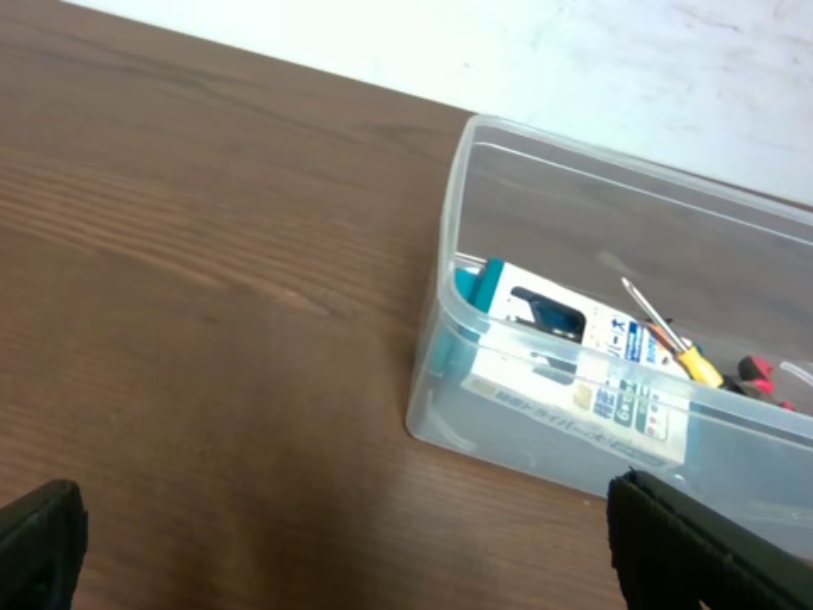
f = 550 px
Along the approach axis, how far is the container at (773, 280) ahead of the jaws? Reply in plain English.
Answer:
25.2 centimetres in the pointing direction.
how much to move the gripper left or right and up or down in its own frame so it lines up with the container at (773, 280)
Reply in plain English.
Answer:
Shift 26.3 centimetres to the right and 6.7 centimetres down.
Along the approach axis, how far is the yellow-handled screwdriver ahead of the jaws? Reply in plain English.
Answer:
18.3 centimetres in the pointing direction.
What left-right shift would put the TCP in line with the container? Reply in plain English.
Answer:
Best guess: 26.3 centimetres to the right.
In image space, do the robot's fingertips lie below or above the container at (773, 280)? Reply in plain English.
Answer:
In the image, the robot's fingertips are below the container at (773, 280).
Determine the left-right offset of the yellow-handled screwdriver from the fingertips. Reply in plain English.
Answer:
It comes to 18.4 centimetres to the right.
